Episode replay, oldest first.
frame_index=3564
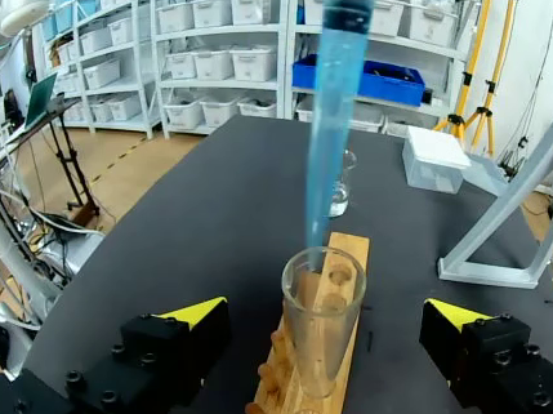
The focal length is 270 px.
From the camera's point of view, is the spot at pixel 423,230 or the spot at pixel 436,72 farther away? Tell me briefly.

The spot at pixel 436,72, I'd say.

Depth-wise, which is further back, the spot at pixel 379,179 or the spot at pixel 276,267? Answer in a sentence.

The spot at pixel 379,179 is farther.

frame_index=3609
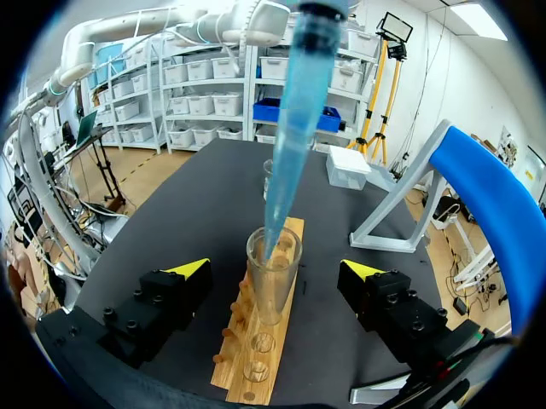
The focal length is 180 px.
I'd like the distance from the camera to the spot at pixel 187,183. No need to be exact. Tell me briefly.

43 centimeters from the camera.

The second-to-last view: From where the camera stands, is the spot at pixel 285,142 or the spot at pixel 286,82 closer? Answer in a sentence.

The spot at pixel 285,142 sits closer.

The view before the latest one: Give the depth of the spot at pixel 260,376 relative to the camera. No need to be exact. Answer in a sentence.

Its depth is about 20 centimeters.

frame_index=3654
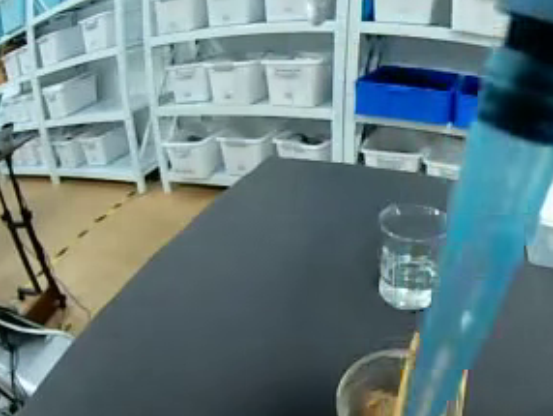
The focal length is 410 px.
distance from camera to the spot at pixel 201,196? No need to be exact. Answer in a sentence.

The depth is 245 centimeters.

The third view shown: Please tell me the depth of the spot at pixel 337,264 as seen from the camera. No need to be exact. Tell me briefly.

Around 44 centimeters.

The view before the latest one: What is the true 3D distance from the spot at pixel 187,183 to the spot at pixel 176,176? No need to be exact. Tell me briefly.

Roughly 6 centimeters in a straight line.

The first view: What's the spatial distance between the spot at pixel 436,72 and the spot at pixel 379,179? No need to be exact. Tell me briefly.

Estimated: 193 centimeters.

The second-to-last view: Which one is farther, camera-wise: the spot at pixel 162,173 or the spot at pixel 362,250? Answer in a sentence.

That's the spot at pixel 162,173.

